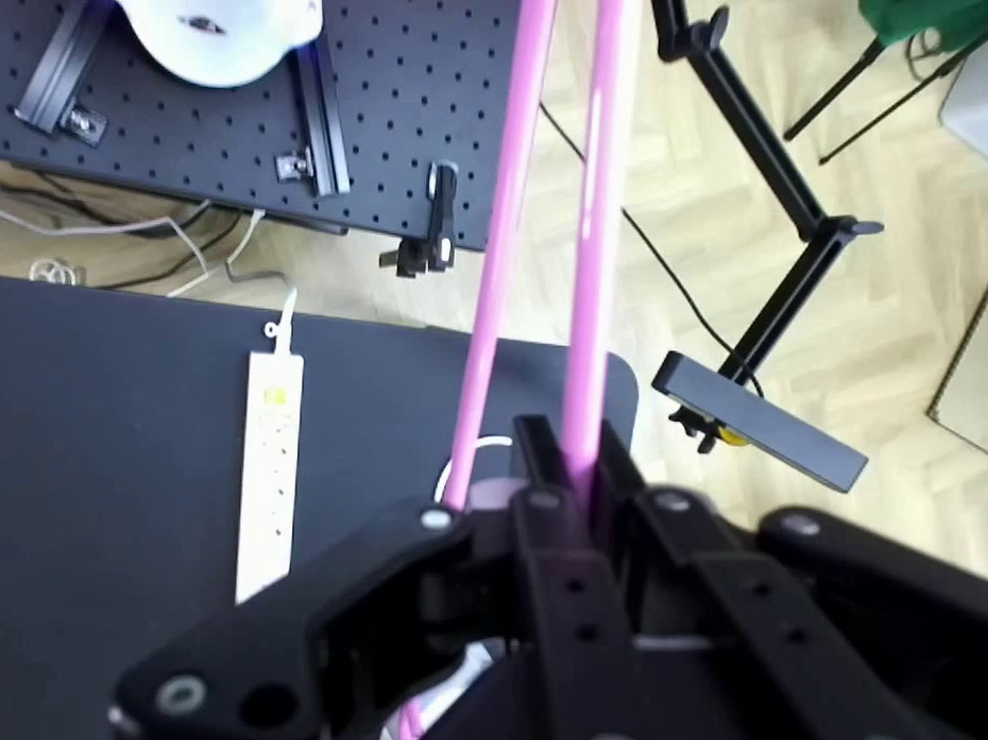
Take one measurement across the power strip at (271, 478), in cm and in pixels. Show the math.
True span ≈ 5.4 cm
Edges: (242, 476), (296, 480)
Span in the image = sqrt((296 - 242)^2 + (480 - 476)^2) = 54 px
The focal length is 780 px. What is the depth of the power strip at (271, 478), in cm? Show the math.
Depth = focal length * true span / span in the image = 780 * 5.4 / 54 = 78.0 cm
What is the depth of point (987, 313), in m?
2.015
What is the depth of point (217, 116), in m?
0.713
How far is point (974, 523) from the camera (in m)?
2.134
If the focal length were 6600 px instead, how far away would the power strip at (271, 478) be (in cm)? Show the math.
Depth = focal length * true span / span in the image = 6600 * 5.4 / 54 = 660.0 cm
